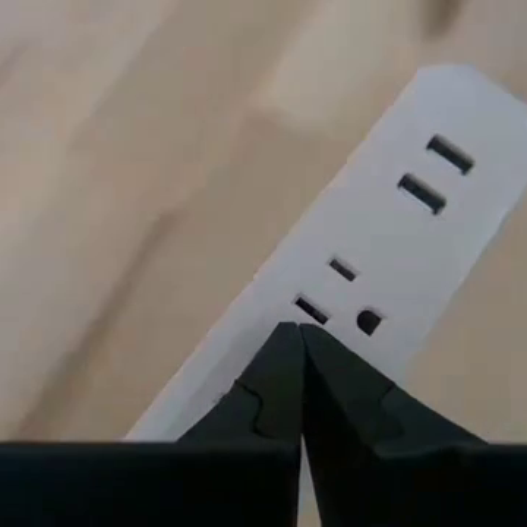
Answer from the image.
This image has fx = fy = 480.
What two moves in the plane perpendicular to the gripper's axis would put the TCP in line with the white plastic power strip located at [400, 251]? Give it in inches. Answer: right: 0.9 in and up: 0.9 in
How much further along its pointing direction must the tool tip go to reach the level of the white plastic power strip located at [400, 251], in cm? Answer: 0.7 cm
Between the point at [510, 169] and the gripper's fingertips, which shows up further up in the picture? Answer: the point at [510, 169]
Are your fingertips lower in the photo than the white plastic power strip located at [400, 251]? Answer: yes
